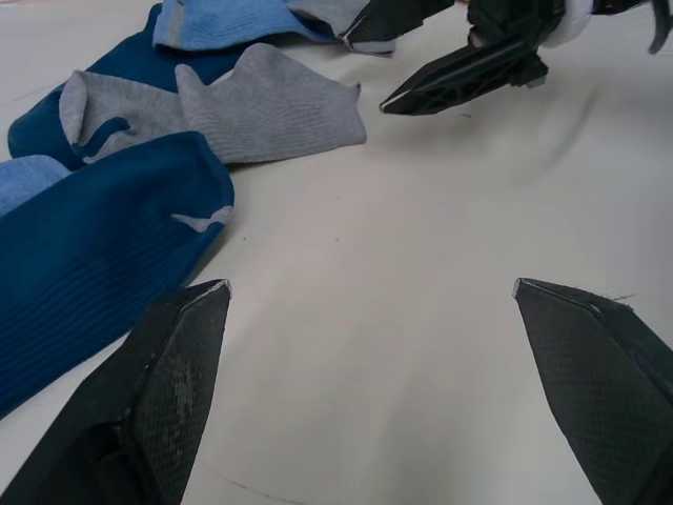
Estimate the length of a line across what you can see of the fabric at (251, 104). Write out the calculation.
Actual size ~ 17.7 cm
Edges: (66, 132), (358, 88)
Apparent size = sqrt((358 - 66)**2 + (132 - 88)**2) = 295 px
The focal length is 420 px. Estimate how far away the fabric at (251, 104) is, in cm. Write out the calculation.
Depth = focal length * actual size / apparent size = 420 * 17.7 / 295 = 25.2 cm
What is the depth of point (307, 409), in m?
0.147
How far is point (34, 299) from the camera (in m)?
0.160
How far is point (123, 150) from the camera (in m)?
0.200
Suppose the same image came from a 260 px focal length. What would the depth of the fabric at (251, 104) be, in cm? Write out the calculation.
Depth = focal length * actual size / apparent size = 260 * 17.7 / 295 = 15.6 cm
